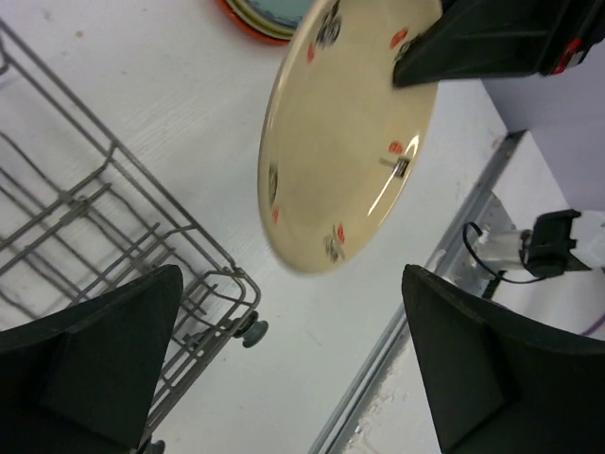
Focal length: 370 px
Can you see whether the point at column 405, row 52 or the point at column 305, row 341 is farther from the camera?
The point at column 305, row 341
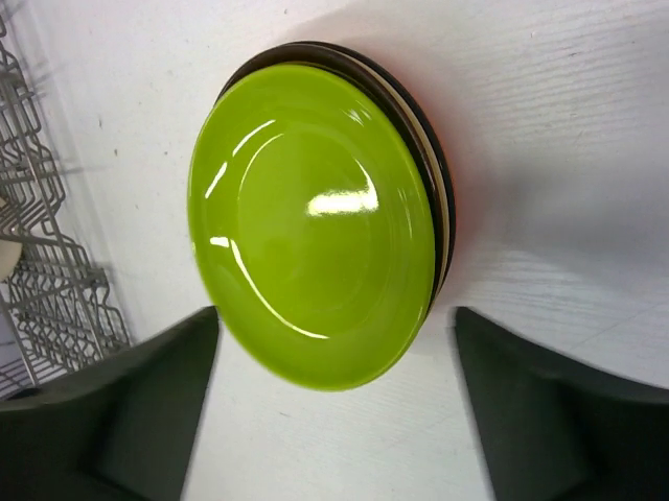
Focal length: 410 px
Can you see whether the point at column 18, row 296 or the point at column 573, row 29 is farther from the camera?
The point at column 18, row 296
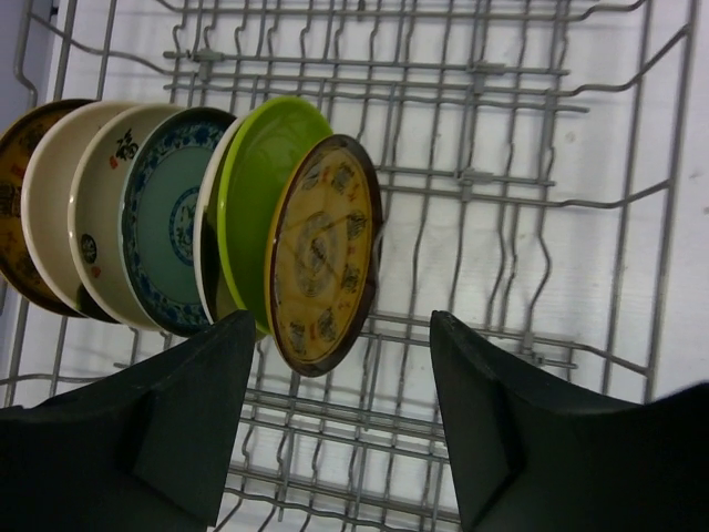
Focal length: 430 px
Can you see whether the point at column 483, row 344 or the point at column 616, row 221 is farther from the camera?
The point at column 616, row 221
